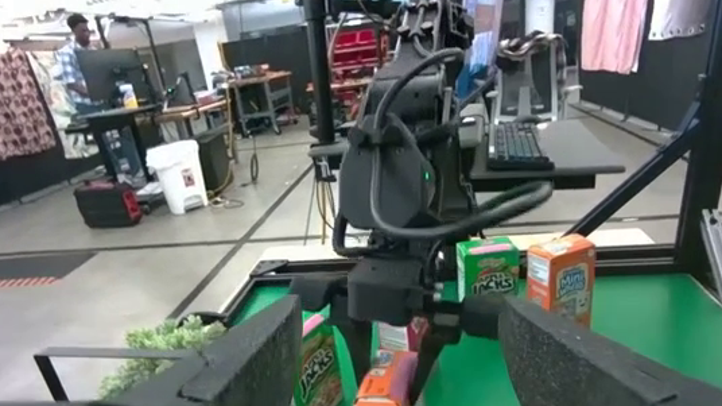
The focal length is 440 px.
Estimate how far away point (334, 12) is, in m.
1.13
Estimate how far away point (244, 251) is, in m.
3.09
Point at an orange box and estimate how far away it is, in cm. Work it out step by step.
Pixel: (561, 279)
Edge pixels: (527, 281), (593, 281)
Size in pixels = 593 - 527 = 66 px
True size ≈ 8.2 cm
Depth = focal length × true size / size in pixels = 440 × 8.2 / 66 = 54.7 cm
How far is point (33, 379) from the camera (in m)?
2.03
